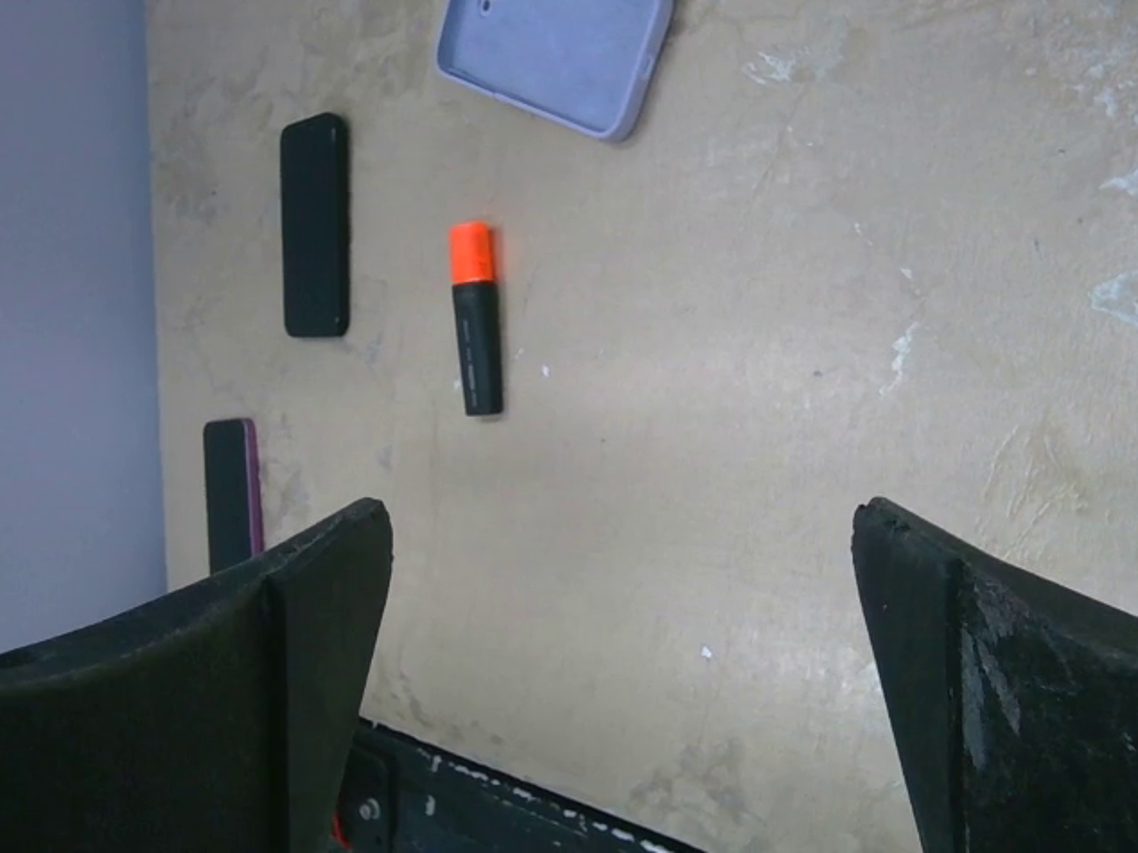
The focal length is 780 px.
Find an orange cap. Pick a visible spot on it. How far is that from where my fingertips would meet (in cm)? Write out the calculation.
Where the fingertips would meet: pixel (621, 514), depth ≈ 15.0 cm
Orange cap: pixel (471, 234), depth ≈ 42.2 cm
Forward = object depth - fingertip depth = 42.2 - 15.0 = 27.2 cm
Right of the fingertips ≈ -8.5 cm
Down from the fingertips ≈ -12.4 cm
Distance = sqrt(forward^2 + right^2 + down^2) = sqrt(27.2^2 + (-8.5)^2 + (-12.4)^2) = 31.1 cm
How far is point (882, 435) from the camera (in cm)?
30.8
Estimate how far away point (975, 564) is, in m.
0.106
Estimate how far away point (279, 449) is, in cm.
57.9
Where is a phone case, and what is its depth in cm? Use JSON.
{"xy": [550, 49], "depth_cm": 39.7}
